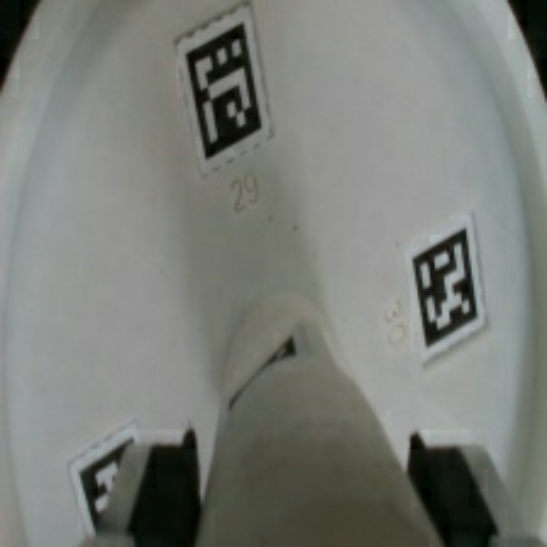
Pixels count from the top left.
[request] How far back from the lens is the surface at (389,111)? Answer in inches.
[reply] 5.2
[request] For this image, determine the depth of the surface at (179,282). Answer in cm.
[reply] 13.2
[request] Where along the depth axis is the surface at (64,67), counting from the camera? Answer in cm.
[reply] 12.0
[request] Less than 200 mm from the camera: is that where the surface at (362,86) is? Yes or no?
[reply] Yes
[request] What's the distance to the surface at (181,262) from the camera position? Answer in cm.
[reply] 13.1
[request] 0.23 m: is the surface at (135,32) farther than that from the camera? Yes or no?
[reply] No
